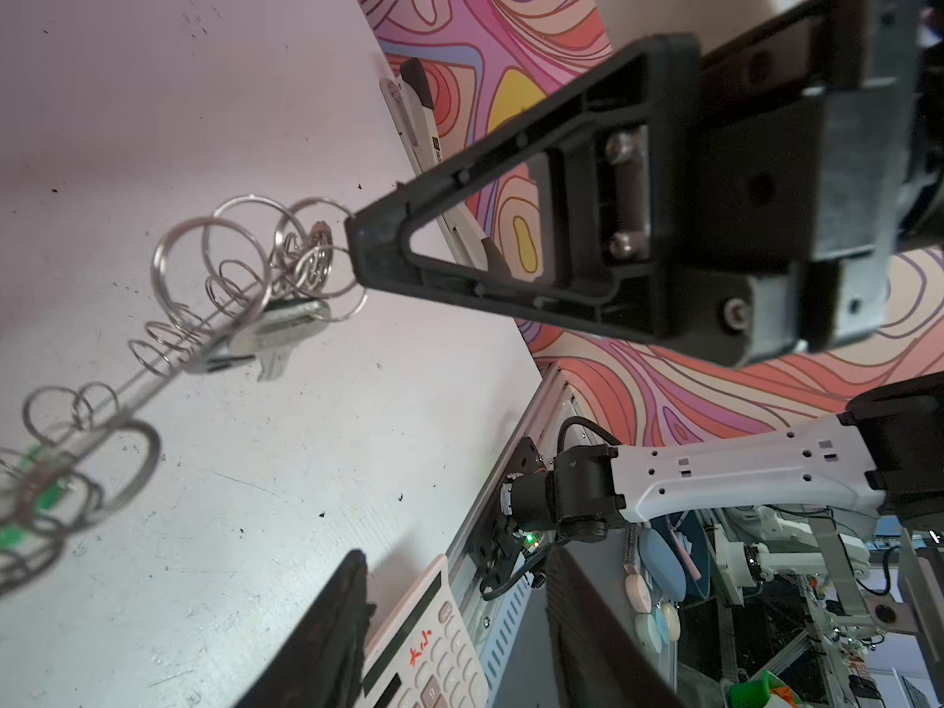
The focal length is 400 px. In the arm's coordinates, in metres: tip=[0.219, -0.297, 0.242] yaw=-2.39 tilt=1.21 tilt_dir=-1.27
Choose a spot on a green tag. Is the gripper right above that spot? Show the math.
Green tag: pixel (50, 497)
Spot straight below the gripper: (143, 592)
Gap right in the picture ≈ -0.055 m
Gap up in the picture ≈ 0.041 m
Picture right, in the arm's axes = (cos(yaw), sin(yaw)) = (cos(-2.39), sin(-2.39)) = (-0.731, -0.683)
Picture up, in the arm's axes = (-sin(yaw), cos(yaw)) = (0.683, -0.731)
Move = gap right · picture right + gap up · picture up = -0.055 · (-0.731, -0.683) + 0.041 · (0.683, -0.731) = (0.068, 0.008) m
Goal = tip + move = (0.219, -0.297) + (0.068, 0.008) = (0.287, -0.289) m
Length of the move = √(0.068² + 0.008²) = 0.068 m
Lined up (within 0.02 m)? 0.068 ≥ 0.02, so no
